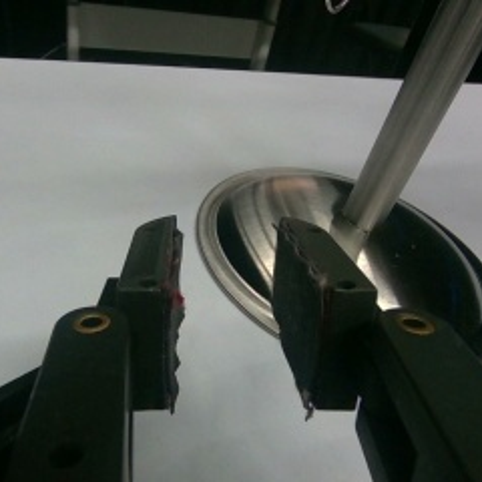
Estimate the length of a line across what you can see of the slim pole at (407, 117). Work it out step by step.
Actual span ≈ 1.9 cm
Edges: (390, 108), (434, 132)
Span in the image = √((434 - 390)² + (132 - 108)²) = 50 px
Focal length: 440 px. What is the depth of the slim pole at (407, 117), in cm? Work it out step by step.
Depth = focal length · actual span / span in the image = 440 · 1.9 / 50 = 16.7 cm
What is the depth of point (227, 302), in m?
0.18
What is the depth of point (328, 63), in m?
1.94
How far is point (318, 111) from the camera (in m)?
0.36
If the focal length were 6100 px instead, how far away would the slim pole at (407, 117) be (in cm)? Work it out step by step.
Depth = focal length · actual span / span in the image = 6100 · 1.9 / 50 = 231.8 cm
